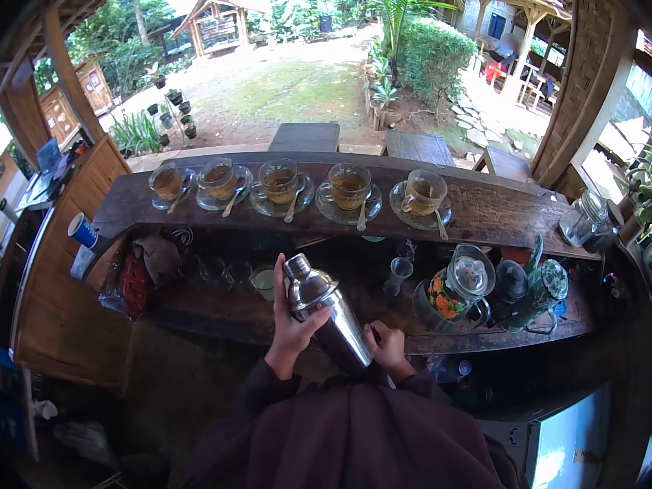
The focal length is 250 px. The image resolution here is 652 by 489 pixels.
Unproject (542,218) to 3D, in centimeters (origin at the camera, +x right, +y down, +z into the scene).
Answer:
(61.1, -8.0, 50.9)

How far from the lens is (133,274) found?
0.52 meters

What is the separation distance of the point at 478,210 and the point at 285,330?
499 mm

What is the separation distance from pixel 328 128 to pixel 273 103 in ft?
9.59

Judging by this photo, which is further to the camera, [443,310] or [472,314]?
[472,314]

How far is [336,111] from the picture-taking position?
311.4 centimetres

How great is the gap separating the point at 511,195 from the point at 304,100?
3762mm

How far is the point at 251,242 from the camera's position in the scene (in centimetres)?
64.7

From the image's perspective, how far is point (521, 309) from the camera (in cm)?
43.0

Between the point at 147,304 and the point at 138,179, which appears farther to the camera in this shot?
the point at 138,179

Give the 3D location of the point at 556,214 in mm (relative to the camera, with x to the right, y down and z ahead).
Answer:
(705, -100, 522)

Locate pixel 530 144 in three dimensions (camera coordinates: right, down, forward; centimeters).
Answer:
(302.3, -151.5, 257.3)

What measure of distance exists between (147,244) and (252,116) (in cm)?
332.2

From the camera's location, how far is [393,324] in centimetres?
52.0

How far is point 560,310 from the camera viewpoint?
424mm

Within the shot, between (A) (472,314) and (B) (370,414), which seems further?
(A) (472,314)

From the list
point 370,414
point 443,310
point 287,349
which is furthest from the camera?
point 443,310

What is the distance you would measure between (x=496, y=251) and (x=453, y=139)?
7.821 feet

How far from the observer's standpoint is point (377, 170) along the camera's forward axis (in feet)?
1.80

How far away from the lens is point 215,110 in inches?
137.63

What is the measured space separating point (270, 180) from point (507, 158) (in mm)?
1297

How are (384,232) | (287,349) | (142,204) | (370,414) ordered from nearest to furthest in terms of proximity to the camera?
(370,414) → (287,349) → (384,232) → (142,204)

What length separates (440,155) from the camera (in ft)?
3.38
